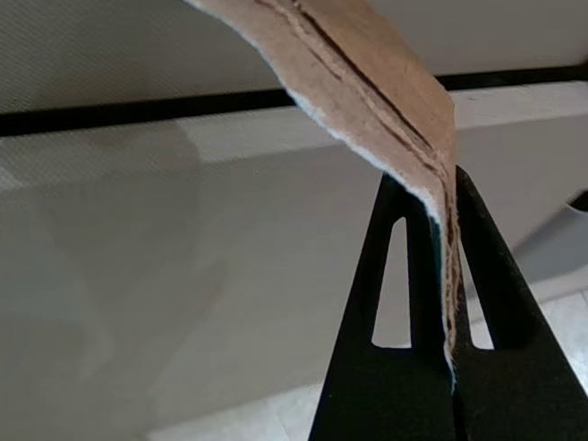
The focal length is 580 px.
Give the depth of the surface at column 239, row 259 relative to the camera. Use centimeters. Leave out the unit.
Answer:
26.5
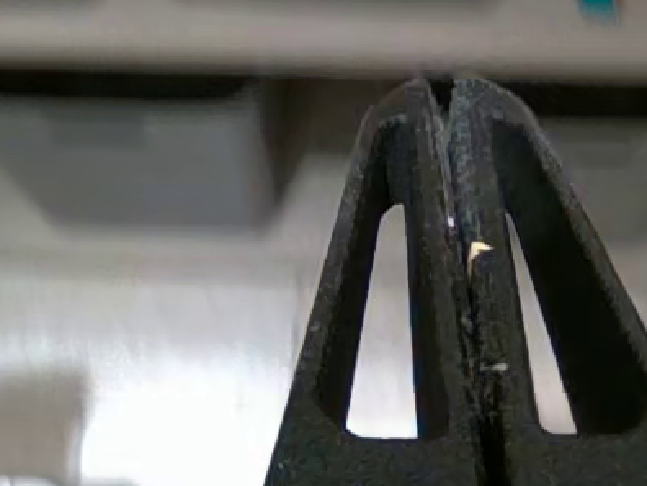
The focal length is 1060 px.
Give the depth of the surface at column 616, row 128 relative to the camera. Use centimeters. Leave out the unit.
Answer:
77.9
